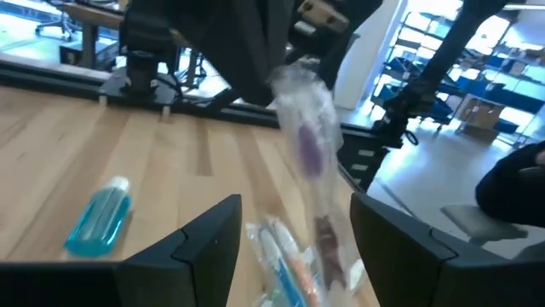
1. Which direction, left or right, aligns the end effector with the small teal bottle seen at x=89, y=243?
left
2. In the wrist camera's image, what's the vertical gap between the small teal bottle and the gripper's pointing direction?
down: 87 mm
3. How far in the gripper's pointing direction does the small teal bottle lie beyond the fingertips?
87 mm
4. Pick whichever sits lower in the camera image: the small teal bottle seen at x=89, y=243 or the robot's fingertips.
the small teal bottle seen at x=89, y=243
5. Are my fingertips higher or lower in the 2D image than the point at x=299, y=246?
higher
